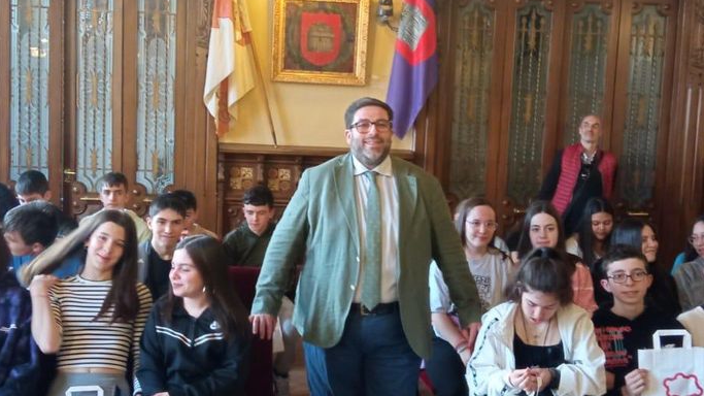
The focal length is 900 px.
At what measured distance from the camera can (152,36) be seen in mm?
6856

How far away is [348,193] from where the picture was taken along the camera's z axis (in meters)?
3.25

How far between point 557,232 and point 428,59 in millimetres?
2837

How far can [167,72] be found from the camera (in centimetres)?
688

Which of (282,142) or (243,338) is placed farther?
(282,142)

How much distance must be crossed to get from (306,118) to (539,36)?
195 cm

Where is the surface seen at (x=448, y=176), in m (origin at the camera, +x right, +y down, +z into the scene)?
(0.76, -0.16, 7.12)

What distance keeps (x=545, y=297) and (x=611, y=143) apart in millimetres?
4510

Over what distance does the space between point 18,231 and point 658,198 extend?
206 inches

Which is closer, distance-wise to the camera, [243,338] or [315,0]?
[243,338]

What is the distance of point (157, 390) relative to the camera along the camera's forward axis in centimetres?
300

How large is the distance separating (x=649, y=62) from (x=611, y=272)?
4437mm

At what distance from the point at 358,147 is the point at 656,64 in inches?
190

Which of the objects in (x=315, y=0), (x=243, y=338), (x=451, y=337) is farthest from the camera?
(x=315, y=0)

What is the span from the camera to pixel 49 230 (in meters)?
3.95

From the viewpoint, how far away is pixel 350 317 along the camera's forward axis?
128 inches

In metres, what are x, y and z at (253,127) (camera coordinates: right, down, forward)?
(-0.75, -0.54, 6.87)

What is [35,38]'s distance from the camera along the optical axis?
675 centimetres

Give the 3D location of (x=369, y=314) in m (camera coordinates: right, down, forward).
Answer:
(0.06, 0.42, 3.23)

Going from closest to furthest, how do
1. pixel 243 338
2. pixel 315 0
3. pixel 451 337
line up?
pixel 243 338, pixel 451 337, pixel 315 0

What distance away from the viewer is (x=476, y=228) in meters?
4.10

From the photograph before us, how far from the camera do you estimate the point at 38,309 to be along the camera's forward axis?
3049mm
